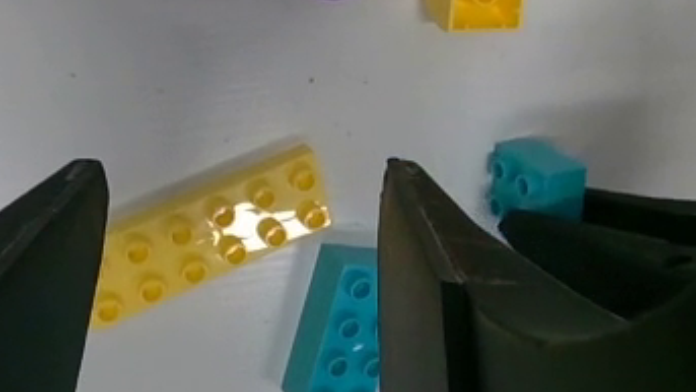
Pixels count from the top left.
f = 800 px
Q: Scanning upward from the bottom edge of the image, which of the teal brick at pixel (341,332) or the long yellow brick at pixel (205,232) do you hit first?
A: the teal brick
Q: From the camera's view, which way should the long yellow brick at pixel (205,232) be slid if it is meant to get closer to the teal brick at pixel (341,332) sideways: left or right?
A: right
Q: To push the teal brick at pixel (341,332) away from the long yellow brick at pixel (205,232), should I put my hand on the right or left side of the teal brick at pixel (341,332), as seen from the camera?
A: left
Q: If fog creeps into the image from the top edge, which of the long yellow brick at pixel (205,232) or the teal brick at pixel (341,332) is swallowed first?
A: the long yellow brick
